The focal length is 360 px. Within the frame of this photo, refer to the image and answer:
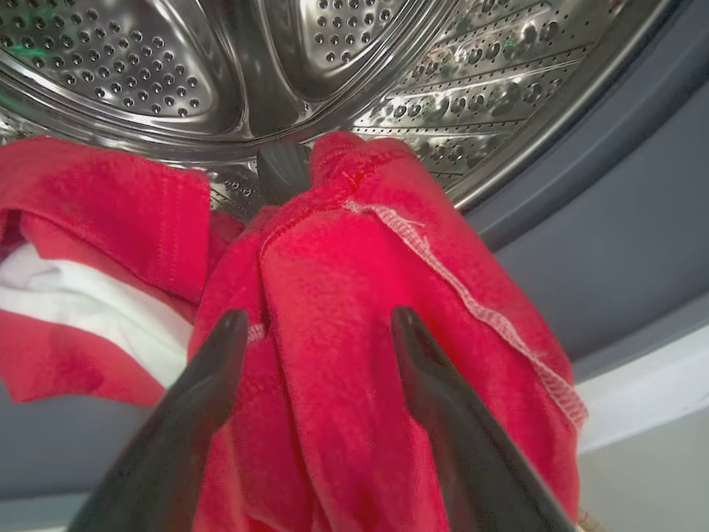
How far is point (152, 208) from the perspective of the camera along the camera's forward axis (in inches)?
5.46

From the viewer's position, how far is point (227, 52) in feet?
1.074

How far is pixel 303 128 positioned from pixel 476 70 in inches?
6.73

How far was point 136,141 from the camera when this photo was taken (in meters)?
0.342

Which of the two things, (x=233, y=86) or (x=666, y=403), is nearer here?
(x=666, y=403)

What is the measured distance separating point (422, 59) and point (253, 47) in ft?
0.515

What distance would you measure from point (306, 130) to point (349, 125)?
0.046 m

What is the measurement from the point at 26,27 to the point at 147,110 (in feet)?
0.349

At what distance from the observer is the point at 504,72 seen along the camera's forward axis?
0.304 metres

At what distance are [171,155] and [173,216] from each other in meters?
0.258

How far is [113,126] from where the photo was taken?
0.330 meters

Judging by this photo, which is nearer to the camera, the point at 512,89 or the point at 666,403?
the point at 666,403

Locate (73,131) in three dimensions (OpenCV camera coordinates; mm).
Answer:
(-263, -128, 311)

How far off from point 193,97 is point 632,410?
40.4cm

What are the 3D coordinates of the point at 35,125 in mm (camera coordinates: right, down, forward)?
(-283, -126, 289)

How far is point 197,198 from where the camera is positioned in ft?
0.485

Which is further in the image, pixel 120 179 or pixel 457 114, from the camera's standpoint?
pixel 457 114

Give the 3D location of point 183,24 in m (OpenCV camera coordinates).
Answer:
(-0.148, -0.211, 0.301)

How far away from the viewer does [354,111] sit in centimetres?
37.7

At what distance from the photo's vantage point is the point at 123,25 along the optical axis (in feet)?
0.944

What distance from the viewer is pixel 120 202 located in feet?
0.429
